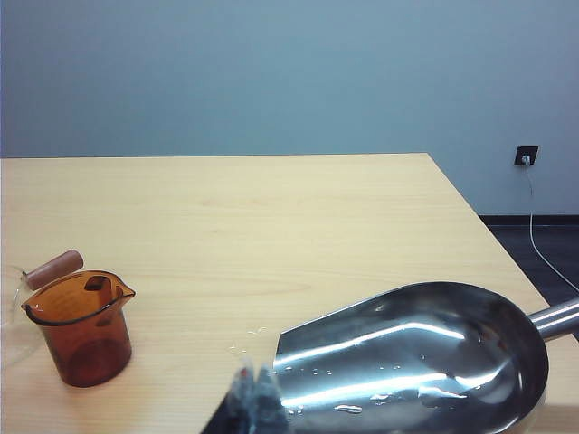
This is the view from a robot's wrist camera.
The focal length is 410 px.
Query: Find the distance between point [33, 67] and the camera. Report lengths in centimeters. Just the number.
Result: 145
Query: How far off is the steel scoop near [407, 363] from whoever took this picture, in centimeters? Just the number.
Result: 27
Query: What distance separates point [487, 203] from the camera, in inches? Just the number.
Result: 75
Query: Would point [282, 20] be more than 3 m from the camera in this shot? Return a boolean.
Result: false
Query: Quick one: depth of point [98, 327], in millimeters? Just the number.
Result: 267
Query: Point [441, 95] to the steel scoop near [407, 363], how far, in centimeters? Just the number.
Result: 158
